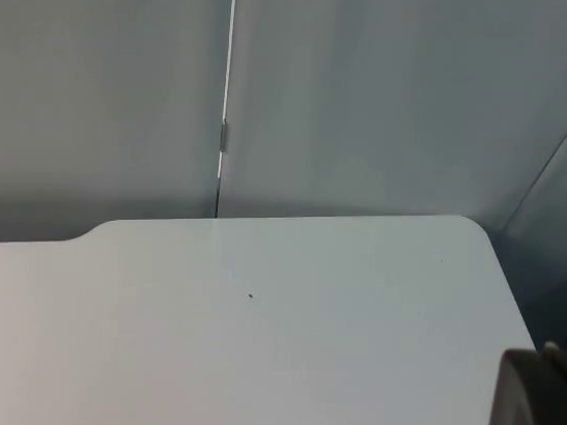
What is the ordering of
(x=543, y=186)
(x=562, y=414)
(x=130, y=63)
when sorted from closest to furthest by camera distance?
(x=562, y=414) < (x=130, y=63) < (x=543, y=186)

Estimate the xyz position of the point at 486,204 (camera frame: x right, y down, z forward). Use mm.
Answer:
(276, -11, 855)

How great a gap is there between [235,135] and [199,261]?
0.16 meters

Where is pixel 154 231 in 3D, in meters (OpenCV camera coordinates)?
(-0.158, 0.024, 0.780)

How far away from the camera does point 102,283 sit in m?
0.72

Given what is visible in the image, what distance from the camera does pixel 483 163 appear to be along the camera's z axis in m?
0.79

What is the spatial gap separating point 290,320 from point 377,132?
24.3 cm

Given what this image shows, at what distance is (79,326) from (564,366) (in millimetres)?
638

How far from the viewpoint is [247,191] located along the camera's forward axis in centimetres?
80.6

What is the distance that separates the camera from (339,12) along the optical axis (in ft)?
2.02

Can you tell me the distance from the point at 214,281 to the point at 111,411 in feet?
0.61

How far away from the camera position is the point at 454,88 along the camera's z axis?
698mm

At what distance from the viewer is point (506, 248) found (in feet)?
3.05

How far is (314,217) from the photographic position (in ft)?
2.74

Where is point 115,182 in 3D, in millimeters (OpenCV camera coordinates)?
(-203, -36, 773)

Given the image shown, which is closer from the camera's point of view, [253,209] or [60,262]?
[60,262]

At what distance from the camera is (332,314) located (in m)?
0.73

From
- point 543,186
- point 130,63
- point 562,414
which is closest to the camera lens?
point 562,414

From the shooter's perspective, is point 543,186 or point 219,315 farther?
point 543,186

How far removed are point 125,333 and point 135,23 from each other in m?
0.32

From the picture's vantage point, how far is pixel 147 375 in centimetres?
65.2

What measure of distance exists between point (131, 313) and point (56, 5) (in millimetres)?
321

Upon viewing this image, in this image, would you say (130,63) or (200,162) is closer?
(130,63)
